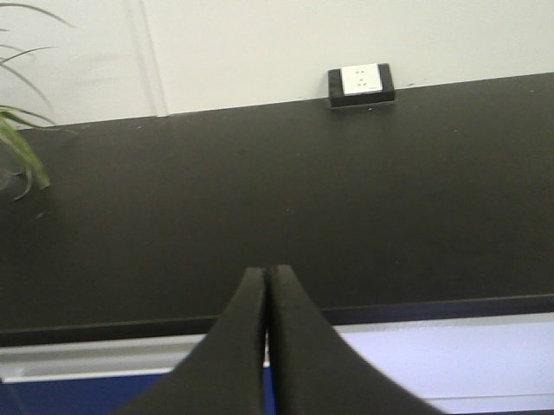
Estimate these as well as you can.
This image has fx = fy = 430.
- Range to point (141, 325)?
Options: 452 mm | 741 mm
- 452 mm
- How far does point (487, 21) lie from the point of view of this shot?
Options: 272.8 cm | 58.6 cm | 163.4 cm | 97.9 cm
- 97.9 cm
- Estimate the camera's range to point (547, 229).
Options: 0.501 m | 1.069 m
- 0.501 m
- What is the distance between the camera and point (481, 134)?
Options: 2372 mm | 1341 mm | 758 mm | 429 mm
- 758 mm
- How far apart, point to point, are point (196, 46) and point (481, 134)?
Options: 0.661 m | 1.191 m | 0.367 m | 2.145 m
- 0.661 m
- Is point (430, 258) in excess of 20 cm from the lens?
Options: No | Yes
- Yes
